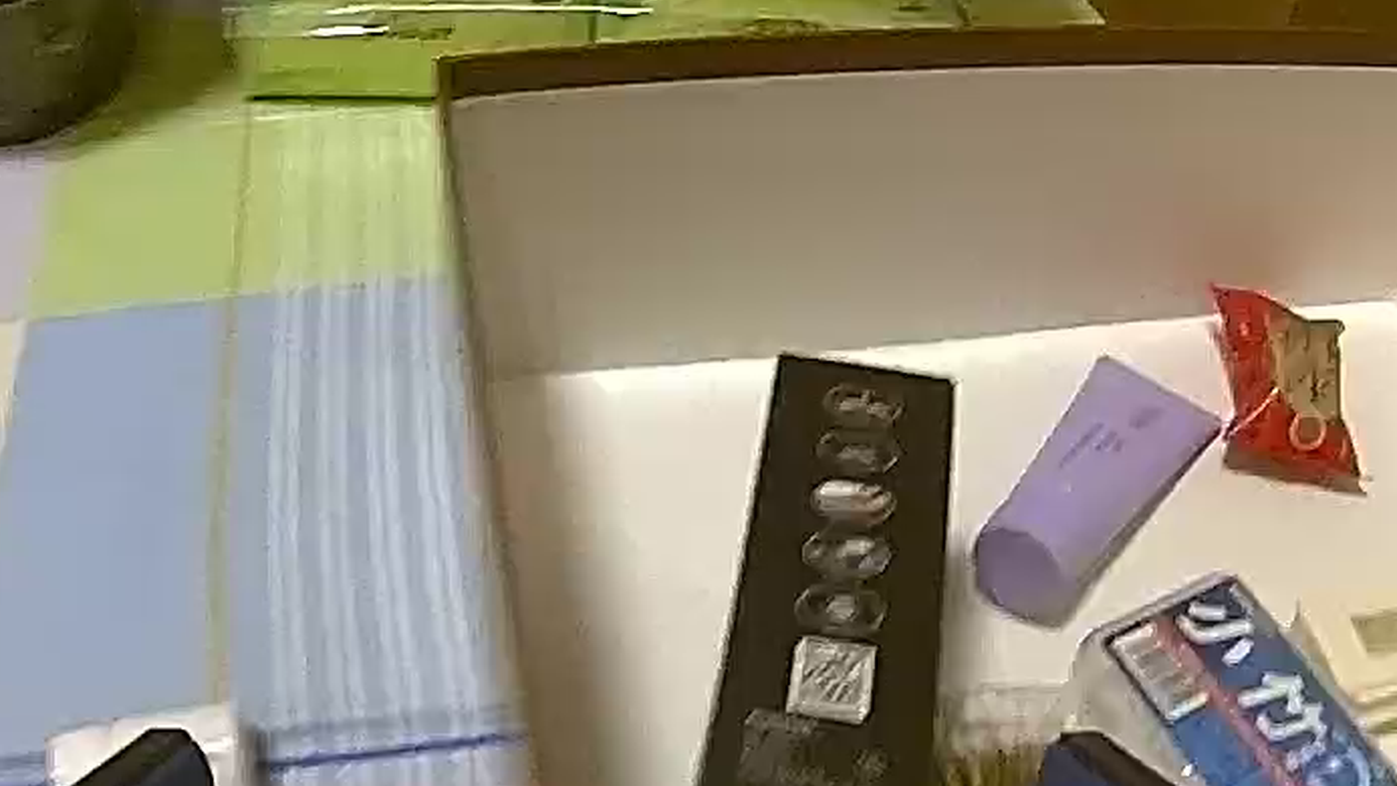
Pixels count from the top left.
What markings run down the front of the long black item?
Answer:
A column of ovals and a pale square
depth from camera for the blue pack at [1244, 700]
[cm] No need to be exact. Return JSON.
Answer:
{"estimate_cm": 34}
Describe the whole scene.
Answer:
An open box with a white interior holds several items, including a long black package, a purple tube, a small red packet and a pack with a blue label. The box sits on a surface with blocks of green and blue. Dark gripper tips show along the bottom edge of the photo.
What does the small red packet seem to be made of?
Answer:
Thin plastic or foil wrapper
